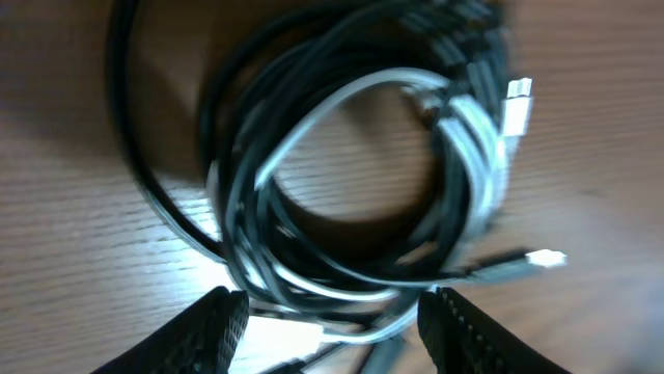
I'm wondering how far point column 287, row 63 is from point column 491, row 92. In centimeters, please. Just the number.
7
Is point column 491, row 92 nearer to the camera than point column 234, row 304, or the other way round?
point column 234, row 304
What distance separates point column 112, row 143 from the camera? In centimeters, please. Just the number.
10
how far is it point column 147, row 135 to point column 112, row 143
In centimeters, please. Just the number.
1
Depth reading at point column 287, row 63? In centimeters, please. Just the number.
10
